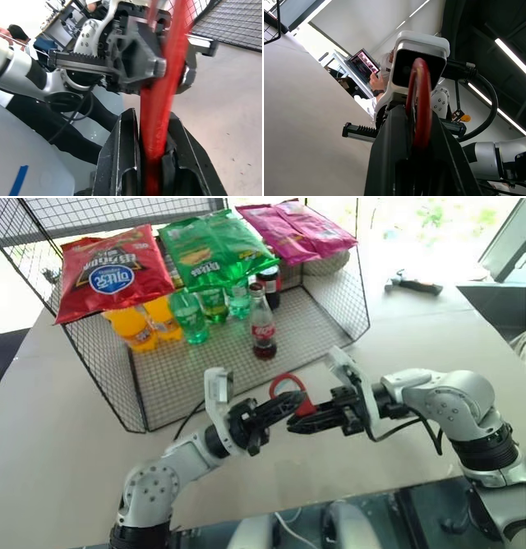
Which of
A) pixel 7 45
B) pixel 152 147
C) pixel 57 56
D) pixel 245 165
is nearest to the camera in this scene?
pixel 152 147

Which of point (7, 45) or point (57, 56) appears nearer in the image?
point (57, 56)

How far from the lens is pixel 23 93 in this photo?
0.899 feet

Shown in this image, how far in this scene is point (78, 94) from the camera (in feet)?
0.991

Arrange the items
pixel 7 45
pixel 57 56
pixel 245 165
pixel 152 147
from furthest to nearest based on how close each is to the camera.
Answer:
pixel 7 45
pixel 245 165
pixel 57 56
pixel 152 147

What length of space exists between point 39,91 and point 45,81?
19 millimetres

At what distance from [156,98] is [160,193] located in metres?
0.035

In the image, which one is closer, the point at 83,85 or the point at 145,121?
the point at 145,121

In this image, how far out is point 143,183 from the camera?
6.2 centimetres

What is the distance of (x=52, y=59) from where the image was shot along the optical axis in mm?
113

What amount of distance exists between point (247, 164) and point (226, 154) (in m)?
0.022

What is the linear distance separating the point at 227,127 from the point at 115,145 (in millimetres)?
195

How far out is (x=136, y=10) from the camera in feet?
0.408

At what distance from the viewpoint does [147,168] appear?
0.206 ft

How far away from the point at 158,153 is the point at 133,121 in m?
0.018

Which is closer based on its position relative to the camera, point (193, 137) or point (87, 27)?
point (193, 137)

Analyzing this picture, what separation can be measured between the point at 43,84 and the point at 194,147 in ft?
0.922

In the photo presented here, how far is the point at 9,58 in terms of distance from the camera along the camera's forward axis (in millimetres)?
243

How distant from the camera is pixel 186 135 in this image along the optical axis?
69mm

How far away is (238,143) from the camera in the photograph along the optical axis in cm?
19.4

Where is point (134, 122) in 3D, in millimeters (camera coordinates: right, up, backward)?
(1, -11, -75)

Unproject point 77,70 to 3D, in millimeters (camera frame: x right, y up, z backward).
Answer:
(-38, 20, -122)

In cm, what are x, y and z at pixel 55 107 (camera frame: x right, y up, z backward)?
(-13.6, -1.7, -30.0)
